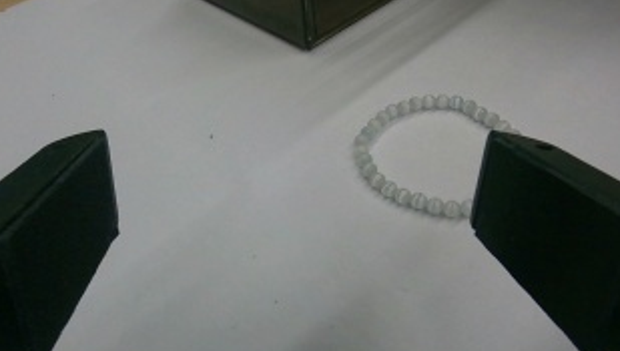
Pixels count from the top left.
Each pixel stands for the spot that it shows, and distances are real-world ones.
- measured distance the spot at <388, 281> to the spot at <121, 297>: 91 mm.
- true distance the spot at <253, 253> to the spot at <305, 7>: 132 mm.
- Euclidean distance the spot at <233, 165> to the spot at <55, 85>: 137 mm.
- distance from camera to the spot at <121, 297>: 146 mm.
